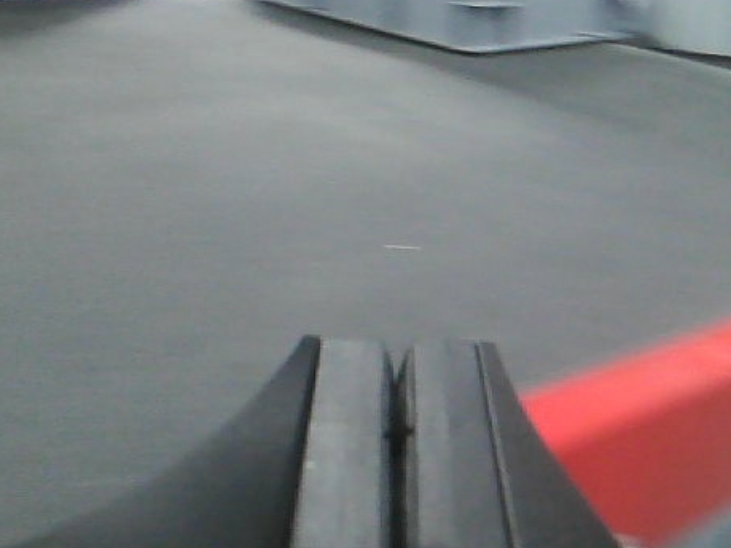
Query: Tell me how far into the scene the spot at (215, 86) sits, measured from the camera. Use meters.
Result: roughly 0.860 m
Query: Tell me how far into the scene the spot at (494, 432) sits, measured from the camera. Use meters.
Result: roughly 0.091 m
Query: Tell me how far into the scene the spot at (502, 348) sits, measured from the camera. Use meters.
Result: roughly 0.395 m
Query: Tell me how far into the scene the spot at (231, 16) sits, measured from the camera. Use meters.
Result: roughly 1.313 m
Query: Tell me how far into the scene the spot at (333, 379) sits, measured from the camera. Use meters.
Result: roughly 0.100 m
Query: Tell me how far into the scene the spot at (512, 442) sits, measured from the camera. Use meters.
Result: roughly 0.090 m
Query: Let me know the depth of the spot at (207, 46). Use meters.
Result: roughly 1.062 m
